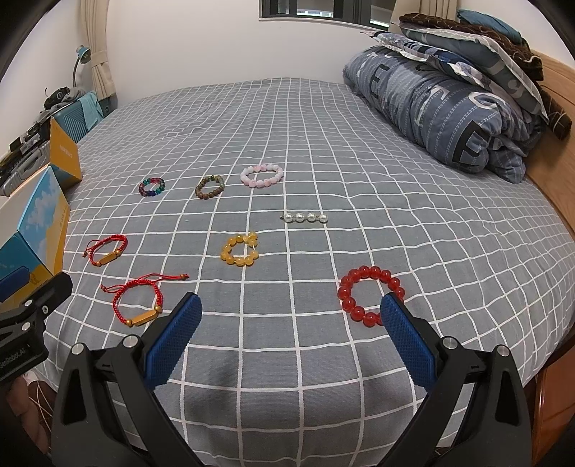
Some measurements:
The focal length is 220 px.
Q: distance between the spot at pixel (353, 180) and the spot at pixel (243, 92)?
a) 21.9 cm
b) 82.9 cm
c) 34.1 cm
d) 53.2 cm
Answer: b
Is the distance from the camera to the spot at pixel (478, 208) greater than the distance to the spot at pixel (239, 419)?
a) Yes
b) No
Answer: a
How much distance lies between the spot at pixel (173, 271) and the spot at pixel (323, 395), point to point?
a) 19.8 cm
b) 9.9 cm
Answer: a
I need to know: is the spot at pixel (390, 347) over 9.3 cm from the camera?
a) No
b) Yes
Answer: b
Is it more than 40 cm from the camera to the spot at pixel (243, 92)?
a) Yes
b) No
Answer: a
